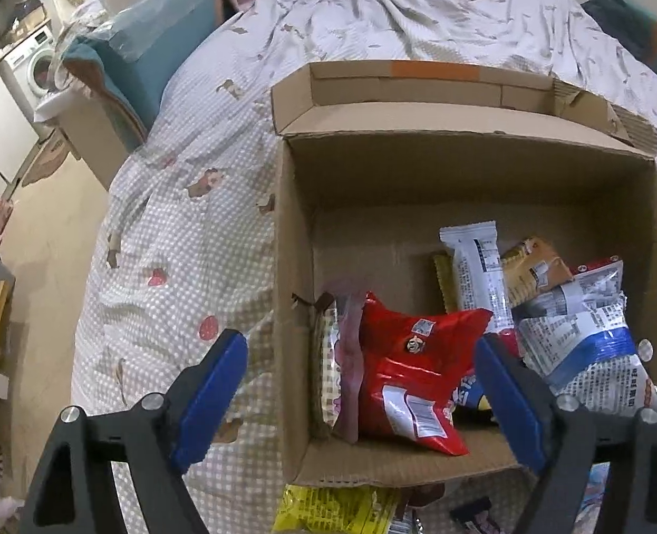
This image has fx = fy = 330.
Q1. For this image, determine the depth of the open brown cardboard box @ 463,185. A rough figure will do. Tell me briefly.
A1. Around 9 inches.

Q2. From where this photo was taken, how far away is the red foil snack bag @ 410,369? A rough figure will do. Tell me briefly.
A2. That's 7 inches.

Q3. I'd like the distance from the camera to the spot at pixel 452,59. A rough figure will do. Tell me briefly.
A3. I'd estimate 16 inches.

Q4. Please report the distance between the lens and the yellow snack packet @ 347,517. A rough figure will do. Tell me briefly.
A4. It's about 6 inches away.

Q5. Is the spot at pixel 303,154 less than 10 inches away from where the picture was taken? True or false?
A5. True

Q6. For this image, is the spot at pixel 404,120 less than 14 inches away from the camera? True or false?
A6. True

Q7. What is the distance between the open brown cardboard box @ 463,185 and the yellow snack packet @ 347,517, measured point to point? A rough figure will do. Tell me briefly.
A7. About 9 inches.

